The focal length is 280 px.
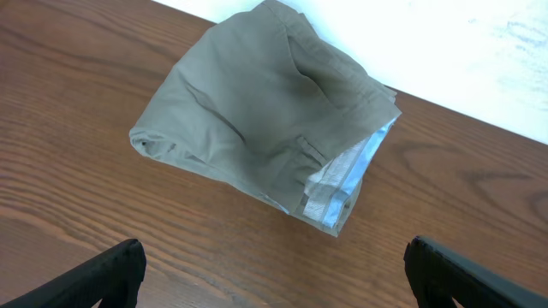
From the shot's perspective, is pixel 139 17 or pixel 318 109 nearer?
pixel 318 109

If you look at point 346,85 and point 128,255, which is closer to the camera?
point 128,255

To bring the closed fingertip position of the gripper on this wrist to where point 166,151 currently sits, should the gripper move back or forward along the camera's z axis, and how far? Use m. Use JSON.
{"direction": "forward", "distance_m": 0.223}

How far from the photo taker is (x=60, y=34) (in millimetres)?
399

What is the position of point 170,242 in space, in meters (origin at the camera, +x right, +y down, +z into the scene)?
(-0.123, 0.103, 0.324)

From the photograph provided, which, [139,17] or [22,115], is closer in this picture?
[22,115]

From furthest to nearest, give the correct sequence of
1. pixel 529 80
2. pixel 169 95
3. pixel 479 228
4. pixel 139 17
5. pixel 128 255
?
pixel 139 17 > pixel 479 228 > pixel 529 80 > pixel 169 95 > pixel 128 255

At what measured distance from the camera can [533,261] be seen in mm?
370

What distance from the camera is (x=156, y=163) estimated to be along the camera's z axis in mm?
352

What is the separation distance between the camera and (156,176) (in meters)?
0.347

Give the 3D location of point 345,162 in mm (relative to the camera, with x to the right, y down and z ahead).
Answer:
(89, 10, 355)

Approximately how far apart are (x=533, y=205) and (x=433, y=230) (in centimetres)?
16.7

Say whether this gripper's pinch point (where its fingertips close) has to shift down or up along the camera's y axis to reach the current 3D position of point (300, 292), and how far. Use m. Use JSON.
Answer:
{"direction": "down", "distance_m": 0.127}

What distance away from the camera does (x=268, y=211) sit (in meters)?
0.350

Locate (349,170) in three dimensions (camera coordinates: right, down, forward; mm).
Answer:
(93, 20, 349)

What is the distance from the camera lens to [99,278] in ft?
0.237

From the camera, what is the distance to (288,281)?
0.325 metres

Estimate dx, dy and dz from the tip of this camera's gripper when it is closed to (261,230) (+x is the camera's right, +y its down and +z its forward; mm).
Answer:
(-17, 60, 246)

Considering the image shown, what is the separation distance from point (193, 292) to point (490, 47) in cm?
44.0

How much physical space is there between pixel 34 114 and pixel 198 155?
9.02 inches

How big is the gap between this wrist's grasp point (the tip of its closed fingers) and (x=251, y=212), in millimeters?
256

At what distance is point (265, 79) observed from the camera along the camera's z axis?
0.359 metres

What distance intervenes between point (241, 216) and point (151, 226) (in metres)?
0.107

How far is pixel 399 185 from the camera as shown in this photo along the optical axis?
38.3 centimetres

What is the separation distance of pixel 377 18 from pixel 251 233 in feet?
0.986

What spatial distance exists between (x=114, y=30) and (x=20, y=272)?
33.5 cm

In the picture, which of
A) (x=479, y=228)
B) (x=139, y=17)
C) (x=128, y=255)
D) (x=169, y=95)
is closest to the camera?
(x=128, y=255)
